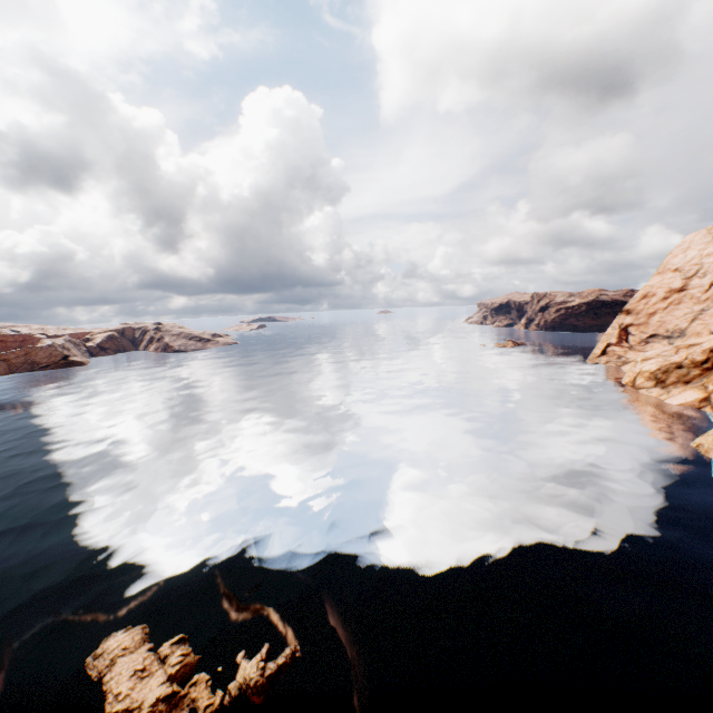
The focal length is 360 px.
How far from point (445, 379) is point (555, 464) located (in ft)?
118

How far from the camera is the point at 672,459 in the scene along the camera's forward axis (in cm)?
3350

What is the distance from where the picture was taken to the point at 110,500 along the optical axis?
30984 mm

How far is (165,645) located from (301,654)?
632 centimetres

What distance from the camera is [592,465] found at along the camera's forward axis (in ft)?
109

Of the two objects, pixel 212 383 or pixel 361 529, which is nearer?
pixel 361 529

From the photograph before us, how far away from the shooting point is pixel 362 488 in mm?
31031

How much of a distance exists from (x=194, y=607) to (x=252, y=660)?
580cm

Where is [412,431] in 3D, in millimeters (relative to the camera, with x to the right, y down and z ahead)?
(6845, 9149, 43375)

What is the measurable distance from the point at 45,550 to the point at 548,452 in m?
42.8

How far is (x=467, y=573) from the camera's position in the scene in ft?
69.1

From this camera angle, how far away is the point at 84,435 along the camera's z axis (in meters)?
47.8

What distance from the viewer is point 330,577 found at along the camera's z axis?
21234mm

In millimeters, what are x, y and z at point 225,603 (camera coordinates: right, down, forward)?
(-7263, 13692, 19781)

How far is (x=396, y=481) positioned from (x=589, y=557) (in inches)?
581

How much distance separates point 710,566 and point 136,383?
9028 centimetres

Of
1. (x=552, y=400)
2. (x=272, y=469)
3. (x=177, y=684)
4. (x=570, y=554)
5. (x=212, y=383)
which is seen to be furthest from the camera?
(x=212, y=383)

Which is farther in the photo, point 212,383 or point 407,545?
point 212,383

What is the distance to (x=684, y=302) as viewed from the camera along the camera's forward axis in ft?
236

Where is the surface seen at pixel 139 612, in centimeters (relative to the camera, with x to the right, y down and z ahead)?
(-1183, 1396, 1947)

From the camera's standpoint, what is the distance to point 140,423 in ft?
168

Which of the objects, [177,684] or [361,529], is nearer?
[177,684]

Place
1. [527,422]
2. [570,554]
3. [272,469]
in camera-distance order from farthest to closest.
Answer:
[527,422]
[272,469]
[570,554]
